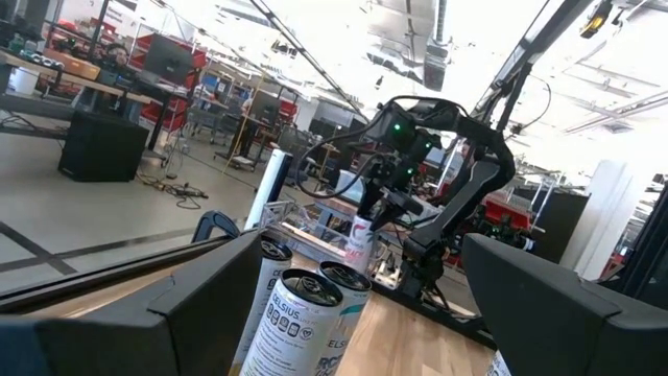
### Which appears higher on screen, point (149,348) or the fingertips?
The fingertips.

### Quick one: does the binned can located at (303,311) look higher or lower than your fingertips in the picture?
Lower.

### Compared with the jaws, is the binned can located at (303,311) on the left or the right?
Left.

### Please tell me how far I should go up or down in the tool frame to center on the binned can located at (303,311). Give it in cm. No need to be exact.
12 cm down.

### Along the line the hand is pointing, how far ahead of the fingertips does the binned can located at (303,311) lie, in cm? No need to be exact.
11 cm.

